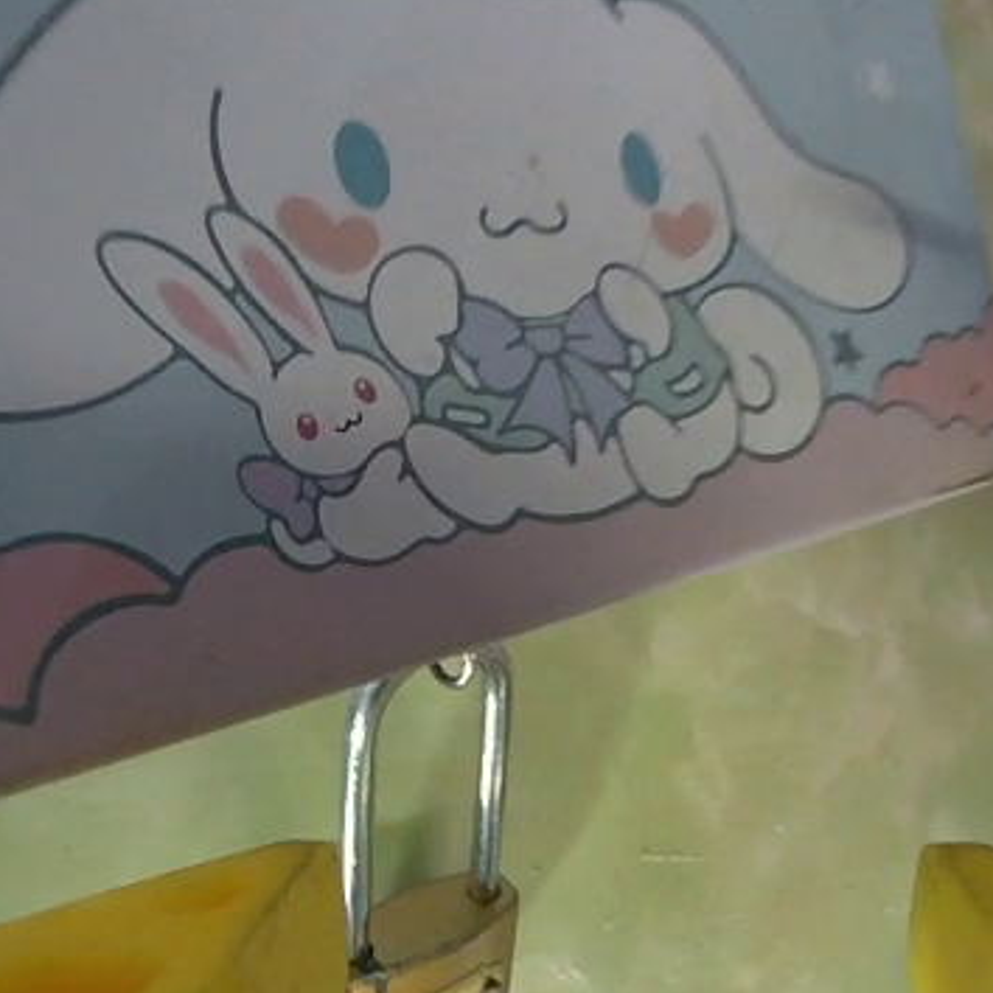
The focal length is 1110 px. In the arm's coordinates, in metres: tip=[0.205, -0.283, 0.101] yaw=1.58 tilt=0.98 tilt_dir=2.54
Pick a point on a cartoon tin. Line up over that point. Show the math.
Cartoon tin: pixel (276, 234)
Spot straight below the gripper: (332, 801)
Offset right in the image: about -0.032 m
Offset up in the image: about 0.050 m
Image right, in the arm's axes = (cos(yaw), sin(yaw)) = (cos(1.58), sin(1.58)) = (-0.009, 1.000)
Image up, in the arm's axes = (-sin(yaw), cos(yaw)) = (-1.000, -0.009)
Move = offset right * image right + offset up * image up = -0.032 * (-0.009, 1.000) + 0.050 * (-1.000, -0.009) = (-0.050, -0.032) m
Target = tip + move = (0.205, -0.283) + (-0.050, -0.032) = (0.155, -0.315) m
Distance to move = sqrt((-0.050)^2 + (-0.032)^2) = 0.059 m
Lined up to begin with (within 0.02 m)? 0.059 >= 0.02, so no
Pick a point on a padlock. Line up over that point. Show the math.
Padlock: pixel (419, 985)
Spot straight below the gripper: (332, 801)
Offset right in the image: about 0.019 m
Offset up in the image: about -0.025 m
Image right, in the arm's axes = (cos(yaw), sin(yaw)) = (cos(1.58), sin(1.58)) = (-0.009, 1.000)
Image up, in the arm's axes = (-sin(yaw), cos(yaw)) = (-1.000, -0.009)
Move = offset right * image right + offset up * image up = 0.019 * (-0.009, 1.000) + (-0.025) * (-1.000, -0.009) = (0.025, 0.019) m
Target = tip + move = (0.205, -0.283) + (0.025, 0.019) = (0.230, -0.264) m
Distance to move = sqrt(0.025^2 + 0.019^2) = 0.031 m
Lined up to begin with (within 0.02 m)? 0.031 >= 0.02, so no
